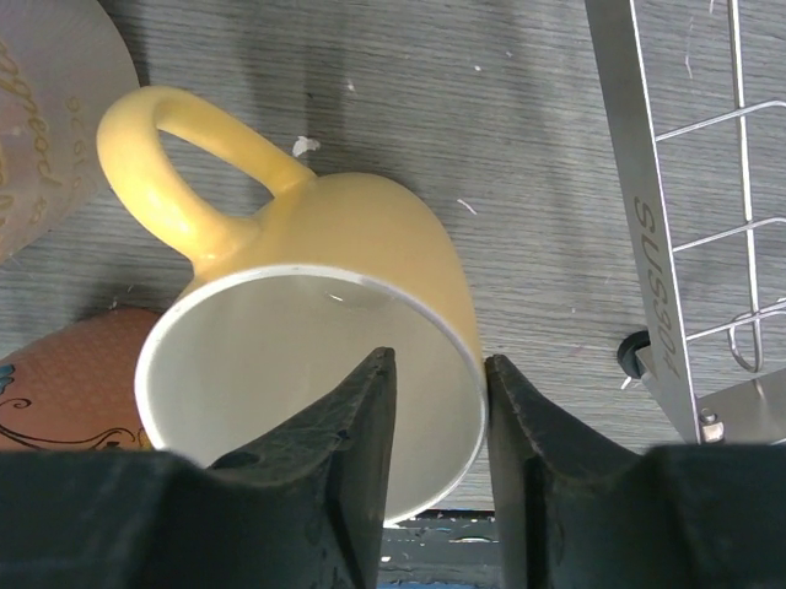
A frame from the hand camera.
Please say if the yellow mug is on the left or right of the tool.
left
